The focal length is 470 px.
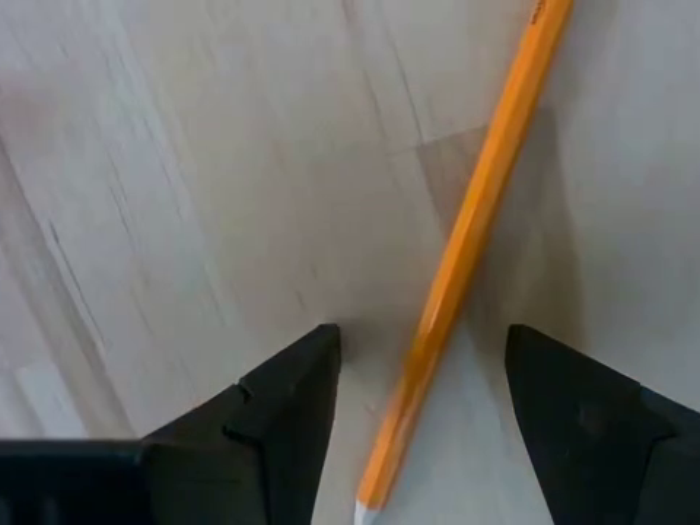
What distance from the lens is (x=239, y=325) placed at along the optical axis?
0.11 m

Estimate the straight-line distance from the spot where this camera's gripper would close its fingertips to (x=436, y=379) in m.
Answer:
0.008

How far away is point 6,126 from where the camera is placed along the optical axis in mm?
105

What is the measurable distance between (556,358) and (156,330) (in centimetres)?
8.6

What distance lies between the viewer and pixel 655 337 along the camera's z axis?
106mm

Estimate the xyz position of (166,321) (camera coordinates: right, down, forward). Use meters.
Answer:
(-0.041, 0.013, 0.110)

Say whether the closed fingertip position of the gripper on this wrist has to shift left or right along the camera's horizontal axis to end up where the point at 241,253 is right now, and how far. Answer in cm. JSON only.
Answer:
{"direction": "left", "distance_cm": 4.3}

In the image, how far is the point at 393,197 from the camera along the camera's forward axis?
0.339 feet

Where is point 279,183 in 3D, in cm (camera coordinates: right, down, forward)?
(-1.5, -1.7, 10.4)

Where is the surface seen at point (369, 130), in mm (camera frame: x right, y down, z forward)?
(4, -28, 101)

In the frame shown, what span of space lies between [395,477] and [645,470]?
0.221 ft

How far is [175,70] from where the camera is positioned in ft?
0.33

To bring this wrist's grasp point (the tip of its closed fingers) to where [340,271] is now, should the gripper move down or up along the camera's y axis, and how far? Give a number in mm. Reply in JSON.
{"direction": "up", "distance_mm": 18}

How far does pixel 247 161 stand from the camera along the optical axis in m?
0.10

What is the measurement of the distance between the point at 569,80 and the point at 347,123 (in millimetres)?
48

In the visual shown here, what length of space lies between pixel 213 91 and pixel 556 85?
0.239 feet

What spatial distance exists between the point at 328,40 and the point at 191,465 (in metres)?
0.09

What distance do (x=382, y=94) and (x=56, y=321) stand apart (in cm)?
8.9

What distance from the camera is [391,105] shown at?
0.329ft

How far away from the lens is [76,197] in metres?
0.11

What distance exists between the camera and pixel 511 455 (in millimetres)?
112

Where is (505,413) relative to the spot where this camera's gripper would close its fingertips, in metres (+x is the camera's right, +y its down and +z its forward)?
(0.019, 0.016, 0.002)
